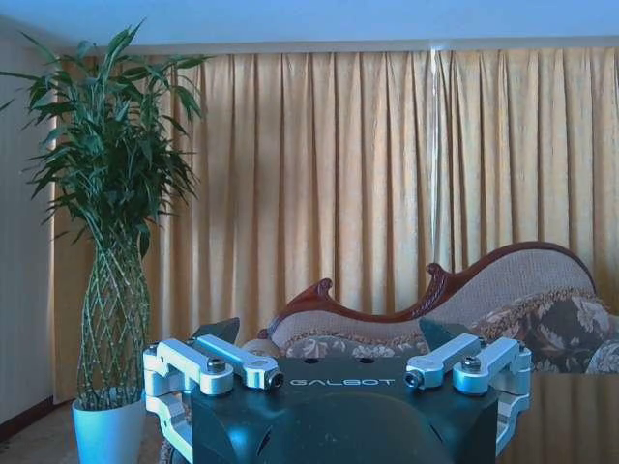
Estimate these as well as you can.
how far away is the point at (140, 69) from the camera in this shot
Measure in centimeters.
183cm
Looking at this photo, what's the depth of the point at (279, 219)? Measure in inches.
99in
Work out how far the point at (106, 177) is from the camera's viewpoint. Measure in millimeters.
1729mm
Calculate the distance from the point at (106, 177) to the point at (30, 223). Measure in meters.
1.01m
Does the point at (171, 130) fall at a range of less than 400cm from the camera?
yes
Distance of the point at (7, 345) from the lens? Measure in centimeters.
217cm
